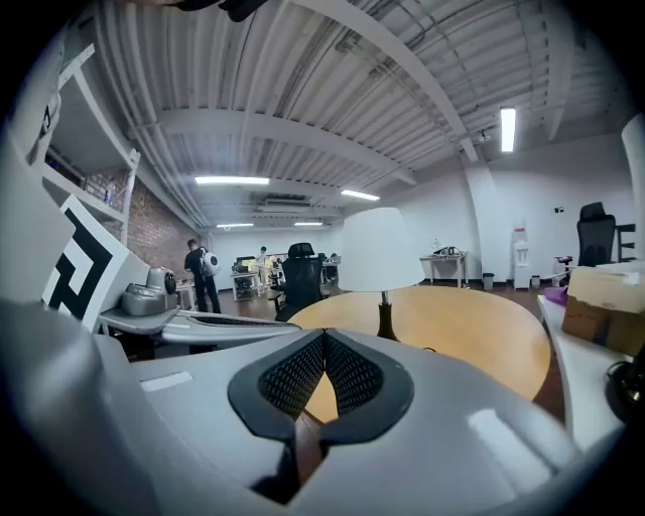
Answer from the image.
What's the camera's distance to the lamp at (x=382, y=263) (m)? A rough figure will do. 0.3 m.
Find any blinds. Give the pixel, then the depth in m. Not in the image.
Checking: how far is the point at (x=215, y=154) from my camera right now (m)? A rough figure will do. 2.1 m.
